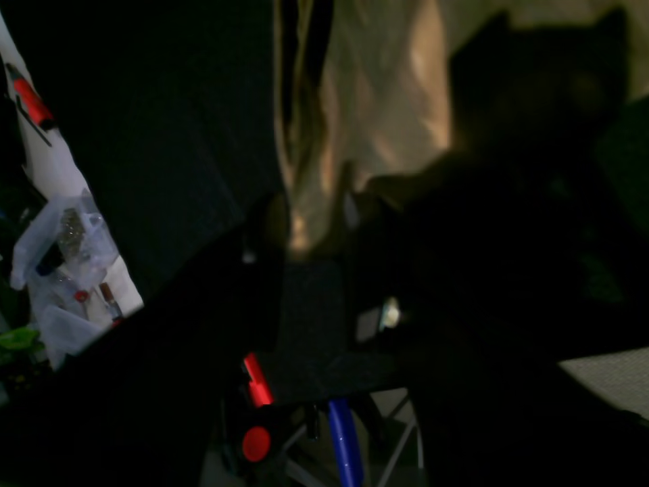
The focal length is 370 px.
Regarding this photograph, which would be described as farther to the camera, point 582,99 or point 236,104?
point 236,104

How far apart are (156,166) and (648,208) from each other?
0.300 meters

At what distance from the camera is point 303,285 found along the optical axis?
0.219m

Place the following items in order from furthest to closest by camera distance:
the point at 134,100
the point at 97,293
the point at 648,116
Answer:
1. the point at 97,293
2. the point at 134,100
3. the point at 648,116

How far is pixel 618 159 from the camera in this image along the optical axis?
10.9 centimetres

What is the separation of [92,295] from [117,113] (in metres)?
0.301

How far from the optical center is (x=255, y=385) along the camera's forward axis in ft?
0.899

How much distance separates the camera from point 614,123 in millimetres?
107

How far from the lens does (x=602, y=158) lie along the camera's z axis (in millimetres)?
112

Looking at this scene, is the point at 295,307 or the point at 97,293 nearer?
the point at 295,307

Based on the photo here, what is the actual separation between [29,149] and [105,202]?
23.2 cm

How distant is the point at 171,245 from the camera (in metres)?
0.314

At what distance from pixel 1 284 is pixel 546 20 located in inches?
42.10

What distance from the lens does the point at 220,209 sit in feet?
0.846

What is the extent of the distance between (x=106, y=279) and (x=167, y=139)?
266 millimetres

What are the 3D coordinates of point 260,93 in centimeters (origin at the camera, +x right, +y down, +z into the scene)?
(-3.4, -8.1, 19.8)

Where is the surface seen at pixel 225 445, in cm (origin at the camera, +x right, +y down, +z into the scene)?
(-7.1, 14.4, 25.9)

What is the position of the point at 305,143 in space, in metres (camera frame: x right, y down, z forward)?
(-0.009, -0.046, 0.170)

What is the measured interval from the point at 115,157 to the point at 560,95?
0.342 metres

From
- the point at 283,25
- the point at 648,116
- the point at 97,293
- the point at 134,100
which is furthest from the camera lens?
the point at 97,293

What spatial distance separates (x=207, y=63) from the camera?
219 millimetres

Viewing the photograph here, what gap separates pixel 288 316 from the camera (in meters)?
0.239

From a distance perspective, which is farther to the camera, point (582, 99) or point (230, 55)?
point (230, 55)
